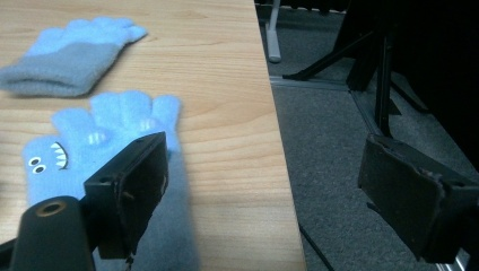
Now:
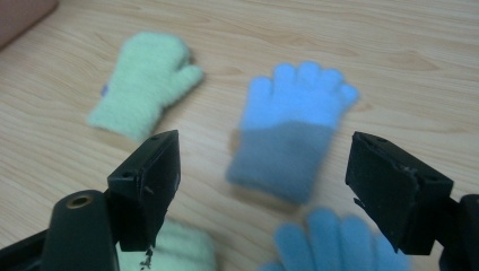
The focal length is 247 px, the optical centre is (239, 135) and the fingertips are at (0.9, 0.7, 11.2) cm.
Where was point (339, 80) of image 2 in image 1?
[129, 24]
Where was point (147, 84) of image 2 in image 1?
out of view
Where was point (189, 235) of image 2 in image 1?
out of view
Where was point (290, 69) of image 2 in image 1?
[84, 21]
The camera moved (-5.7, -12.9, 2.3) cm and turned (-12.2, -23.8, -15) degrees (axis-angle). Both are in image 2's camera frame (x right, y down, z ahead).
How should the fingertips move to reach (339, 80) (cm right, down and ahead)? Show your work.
In image 1: (129, 24)
Lens distortion: small
With the camera's turn undone = (129, 24) rotated by (12.2, 23.8, 15) degrees = (271, -50)
Shift in y = -50 - 80 = -130 px
Pixels from centre = -50 - 135 = -185 px
Depth = (focal length * move down - pixels from centre * move ahead) / shift = (247 * (-12.9) - (-185) * 2.3) / (-130) = (-3186.3 - (-425.5)) / (-130) = -2760.8 / (-130) = 21.2 cm
Right of the camera = (x - centre x) * depth / focal length = (339 - 239) * 21.2 / 247 = 8.6 cm
Down from the camera = (y - centre y) * depth / focal length = (80 - 135) * 21.2 / 247 = -4.7 cm
From the fingertips = (right, down, depth) - fingertips = (8.6, -4.7, 21.2) - (0.9, 0.7, 11.2) = (7.7, -5.4, 10.0) cm
Between the fingers? no
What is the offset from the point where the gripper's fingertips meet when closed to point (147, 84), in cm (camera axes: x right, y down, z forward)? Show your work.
In image 1: out of view, so can't triangulate
Depth ≈ 21.0 cm
Right of the camera = (x - centre x) * depth / focal length = (147 - 239) * 21.0 / 247 = -7.8 cm
Down from the camera = (y - centre y) * depth / focal length = (84 - 135) * 21.0 / 247 = -4.3 cm
From the fingertips = (right, down, depth) - fingertips = (-7.8, -4.3, 21.0) - (0.9, 0.7, 11.2) = (-8.7, -5.0, 9.8) cm
Between the fingers? no
